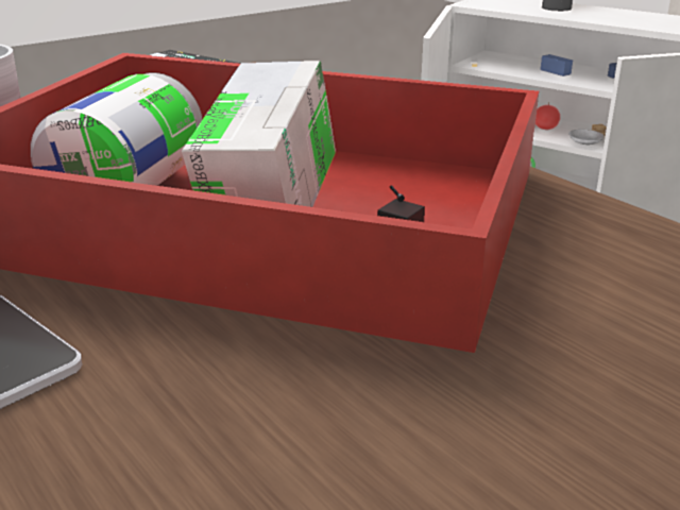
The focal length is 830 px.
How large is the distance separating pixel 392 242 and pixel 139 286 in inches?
7.00

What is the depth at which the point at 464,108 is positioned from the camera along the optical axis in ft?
2.381

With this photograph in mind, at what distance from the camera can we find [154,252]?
0.527 meters

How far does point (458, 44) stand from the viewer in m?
2.225

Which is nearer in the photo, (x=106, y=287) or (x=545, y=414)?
(x=545, y=414)

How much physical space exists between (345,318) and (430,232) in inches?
3.21

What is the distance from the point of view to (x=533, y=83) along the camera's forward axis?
211.1 centimetres

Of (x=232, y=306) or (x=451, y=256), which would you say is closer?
(x=451, y=256)

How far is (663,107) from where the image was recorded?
1.755 m

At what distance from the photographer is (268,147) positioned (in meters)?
0.519

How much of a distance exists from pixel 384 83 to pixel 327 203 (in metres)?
0.137

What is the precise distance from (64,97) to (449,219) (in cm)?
34.9

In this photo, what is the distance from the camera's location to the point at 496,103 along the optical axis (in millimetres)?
715

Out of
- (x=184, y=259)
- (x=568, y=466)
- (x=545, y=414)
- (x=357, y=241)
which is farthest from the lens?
(x=184, y=259)

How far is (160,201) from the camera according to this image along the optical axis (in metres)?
0.509

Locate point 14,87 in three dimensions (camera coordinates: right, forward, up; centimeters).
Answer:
(-27.9, 71.3, 14.3)

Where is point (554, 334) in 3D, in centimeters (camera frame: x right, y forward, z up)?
(13.1, 50.8, -4.8)
